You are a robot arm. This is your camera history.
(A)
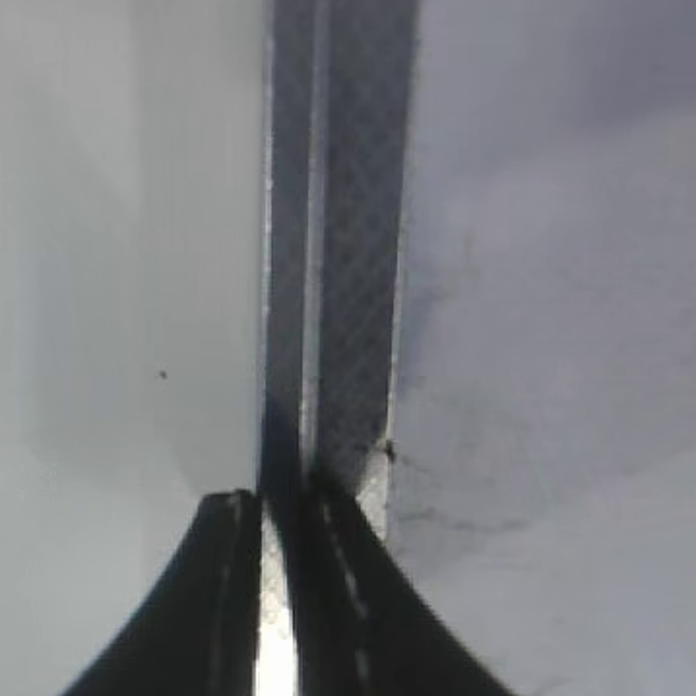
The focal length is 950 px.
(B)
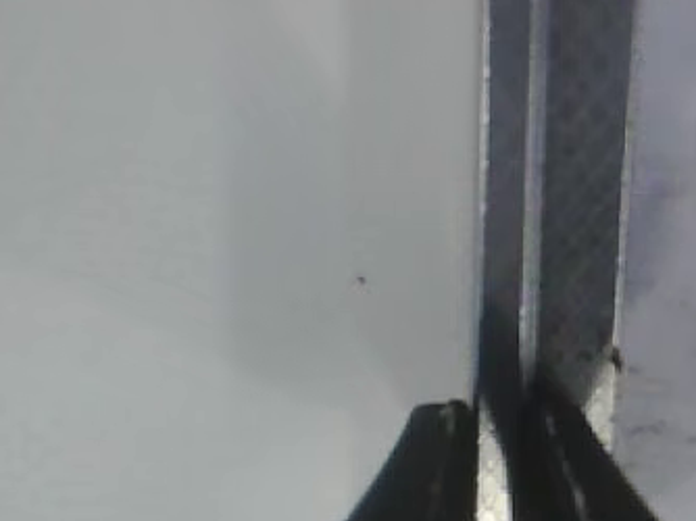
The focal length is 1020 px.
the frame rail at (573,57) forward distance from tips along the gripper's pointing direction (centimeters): 2.3
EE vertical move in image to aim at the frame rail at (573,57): up
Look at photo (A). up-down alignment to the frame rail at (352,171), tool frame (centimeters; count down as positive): -4.9
